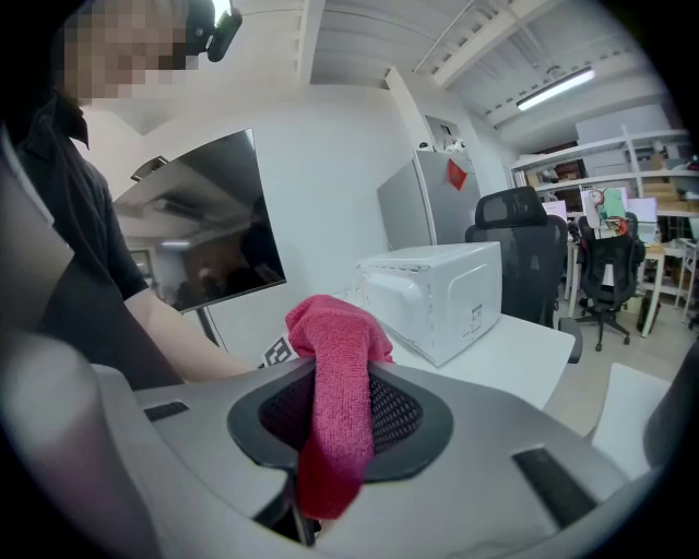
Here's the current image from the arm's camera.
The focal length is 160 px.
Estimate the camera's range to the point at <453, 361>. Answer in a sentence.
In camera coordinates, the point at <453, 361> has a depth of 34.5 cm.
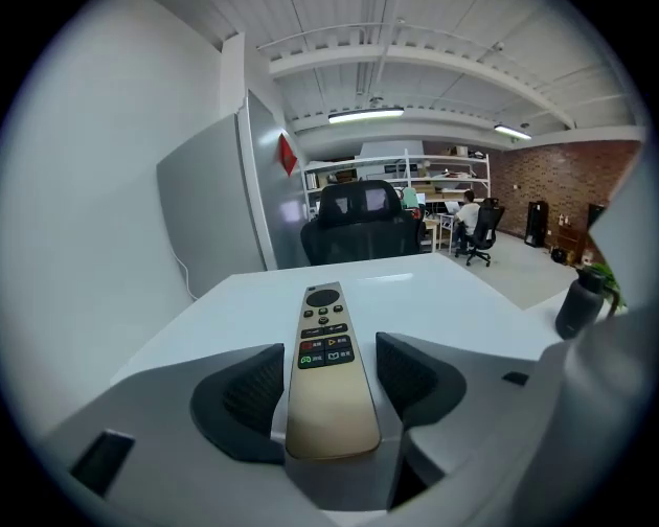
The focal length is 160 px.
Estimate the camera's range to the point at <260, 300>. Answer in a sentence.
In camera coordinates, the point at <260, 300> has a depth of 22.0 cm.
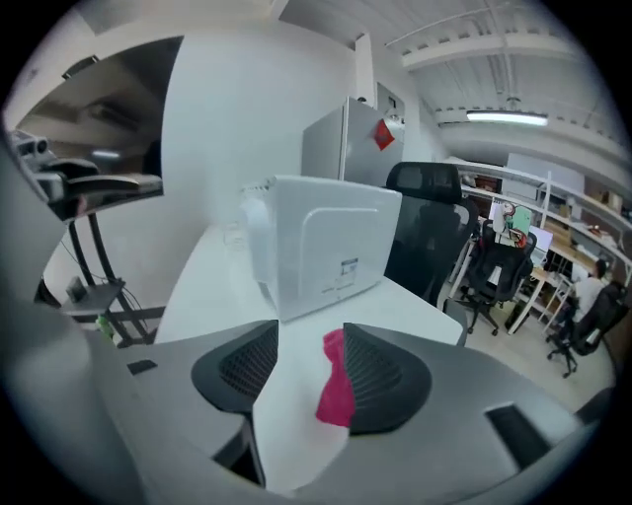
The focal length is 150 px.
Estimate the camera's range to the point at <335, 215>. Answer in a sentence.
In camera coordinates, the point at <335, 215> has a depth of 22.5 cm.
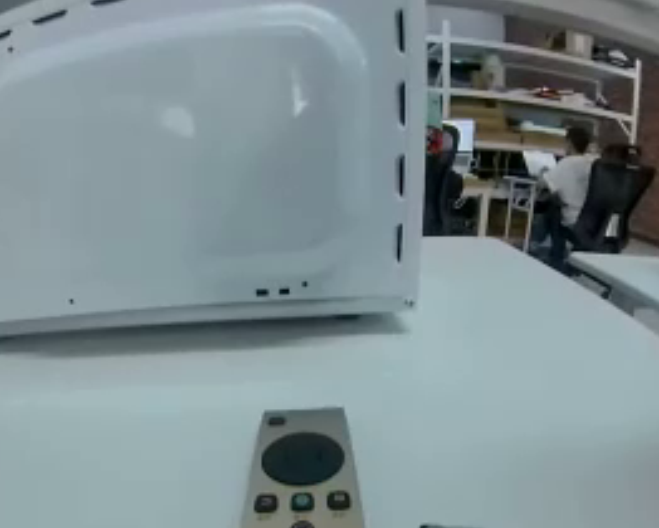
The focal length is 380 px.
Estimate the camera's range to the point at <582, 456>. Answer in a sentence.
In camera coordinates, the point at <582, 456> has a depth of 15.5 cm.
